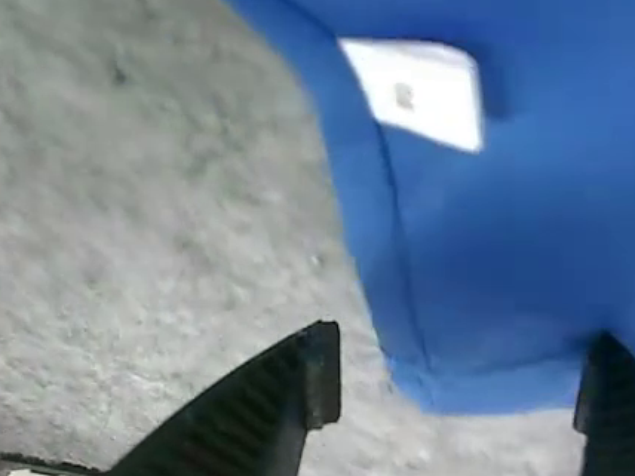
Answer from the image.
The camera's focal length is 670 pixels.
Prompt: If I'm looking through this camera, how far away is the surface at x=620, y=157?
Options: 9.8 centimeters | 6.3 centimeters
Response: 9.8 centimeters

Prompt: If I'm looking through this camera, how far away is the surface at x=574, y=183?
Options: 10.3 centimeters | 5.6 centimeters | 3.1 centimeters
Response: 10.3 centimeters

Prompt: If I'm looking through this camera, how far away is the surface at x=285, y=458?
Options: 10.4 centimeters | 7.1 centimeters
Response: 10.4 centimeters

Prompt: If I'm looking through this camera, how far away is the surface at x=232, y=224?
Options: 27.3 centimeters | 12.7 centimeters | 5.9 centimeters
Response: 12.7 centimeters

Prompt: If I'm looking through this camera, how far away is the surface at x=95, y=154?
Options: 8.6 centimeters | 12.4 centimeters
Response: 12.4 centimeters

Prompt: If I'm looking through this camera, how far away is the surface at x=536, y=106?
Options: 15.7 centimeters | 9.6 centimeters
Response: 9.6 centimeters

